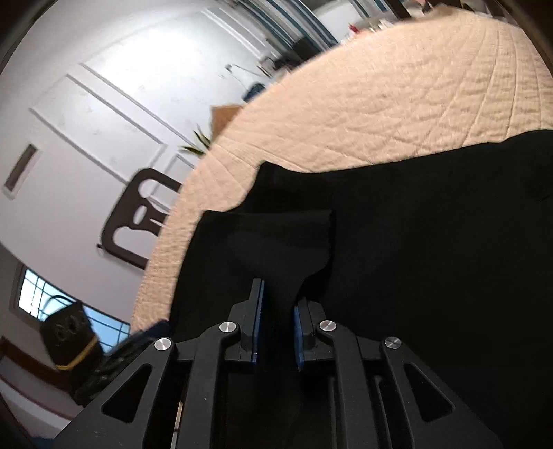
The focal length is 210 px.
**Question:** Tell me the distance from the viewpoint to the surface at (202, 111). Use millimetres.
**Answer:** 1769 millimetres or so.

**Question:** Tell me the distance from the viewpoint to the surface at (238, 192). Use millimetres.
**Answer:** 274 millimetres or so.

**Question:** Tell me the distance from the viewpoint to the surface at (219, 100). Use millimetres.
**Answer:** 1935 millimetres or so.

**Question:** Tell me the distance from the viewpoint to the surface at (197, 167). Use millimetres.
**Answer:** 569 millimetres or so.

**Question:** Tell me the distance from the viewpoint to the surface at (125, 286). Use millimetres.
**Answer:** 1167 millimetres or so.

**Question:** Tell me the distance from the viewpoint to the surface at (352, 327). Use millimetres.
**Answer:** 93 millimetres or so.

